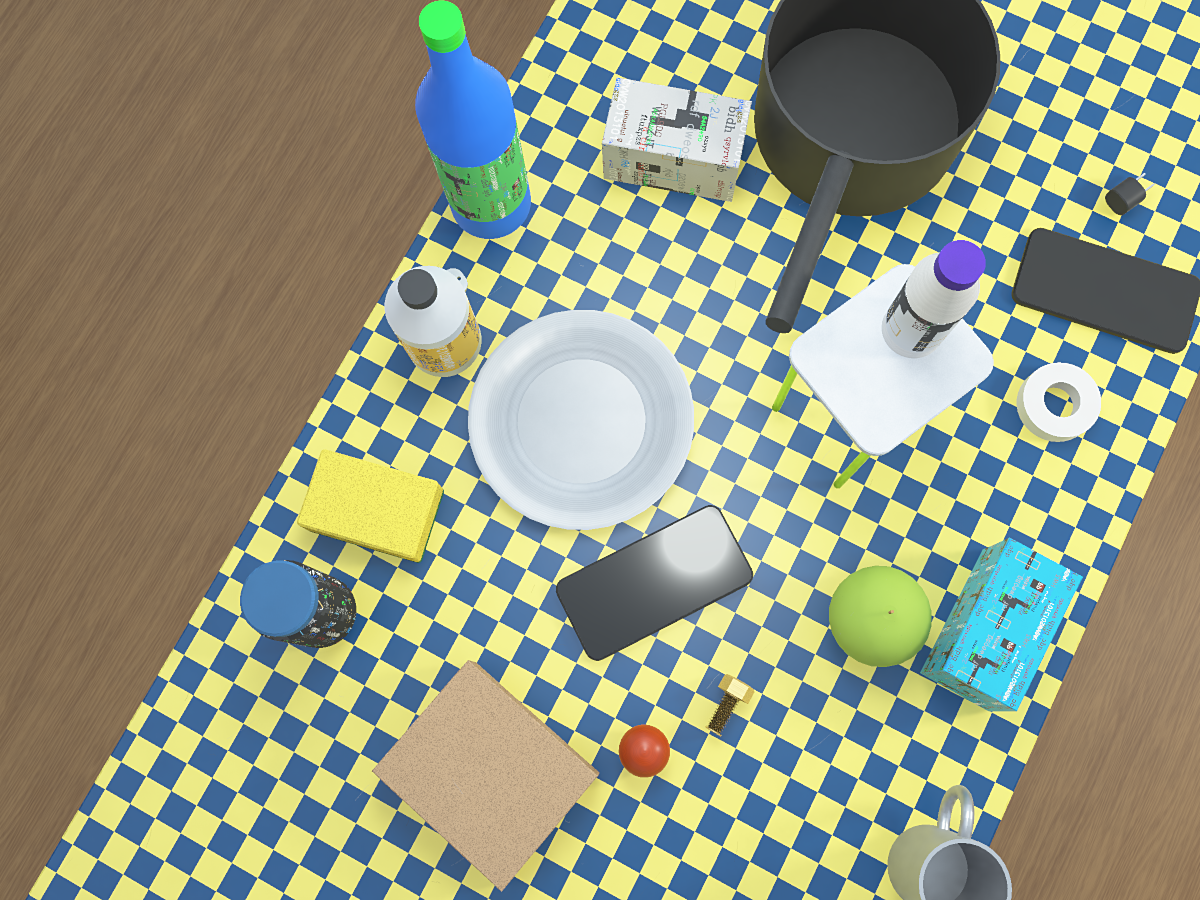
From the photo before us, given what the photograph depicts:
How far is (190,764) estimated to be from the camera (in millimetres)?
1015

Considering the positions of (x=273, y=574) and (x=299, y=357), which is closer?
(x=273, y=574)

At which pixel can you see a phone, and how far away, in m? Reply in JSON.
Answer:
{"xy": [1107, 290], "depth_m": 1.075}

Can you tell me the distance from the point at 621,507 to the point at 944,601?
0.952 ft

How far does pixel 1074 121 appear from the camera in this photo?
1.119 metres

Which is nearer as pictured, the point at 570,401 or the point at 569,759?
the point at 569,759

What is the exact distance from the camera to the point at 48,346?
1.788m

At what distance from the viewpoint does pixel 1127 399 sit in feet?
3.482

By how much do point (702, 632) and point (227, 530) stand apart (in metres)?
0.935

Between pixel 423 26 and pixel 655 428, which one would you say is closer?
pixel 423 26

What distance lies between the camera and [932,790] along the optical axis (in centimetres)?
99.5

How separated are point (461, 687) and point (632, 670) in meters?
0.150

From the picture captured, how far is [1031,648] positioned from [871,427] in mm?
230

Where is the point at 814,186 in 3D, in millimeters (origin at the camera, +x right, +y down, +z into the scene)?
(193, -237, 1070)

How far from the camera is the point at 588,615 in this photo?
1.025m

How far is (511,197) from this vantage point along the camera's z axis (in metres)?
1.045

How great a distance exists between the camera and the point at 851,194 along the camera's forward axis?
3.472ft

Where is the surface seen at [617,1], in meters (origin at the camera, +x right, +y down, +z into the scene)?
(0.017, -0.436, 1.158)
